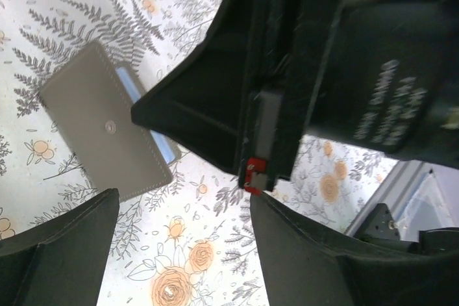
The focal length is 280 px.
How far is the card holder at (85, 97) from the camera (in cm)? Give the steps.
Actual size ≈ 10.3 cm
Opposite edges: (67, 63), (138, 194)
Apparent size = √((138 - 67)² + (194 - 63)²) = 149 px
Depth = focal length × actual size / apparent size = 280 × 10.3 / 149 = 19.4 cm
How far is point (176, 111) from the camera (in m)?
0.153
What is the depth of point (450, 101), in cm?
8.4
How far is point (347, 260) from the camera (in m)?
0.060
